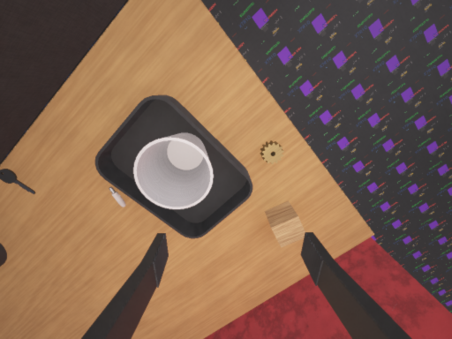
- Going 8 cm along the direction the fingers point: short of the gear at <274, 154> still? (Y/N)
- Y.
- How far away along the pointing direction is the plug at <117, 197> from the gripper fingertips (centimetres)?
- About 17.3 cm.
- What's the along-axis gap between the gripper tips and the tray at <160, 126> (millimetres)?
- About 180 mm.
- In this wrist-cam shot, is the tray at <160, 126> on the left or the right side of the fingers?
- Left.
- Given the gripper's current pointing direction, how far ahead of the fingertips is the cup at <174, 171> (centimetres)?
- About 16.3 cm.
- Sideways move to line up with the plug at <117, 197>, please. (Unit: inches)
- Left: 6.9 in.
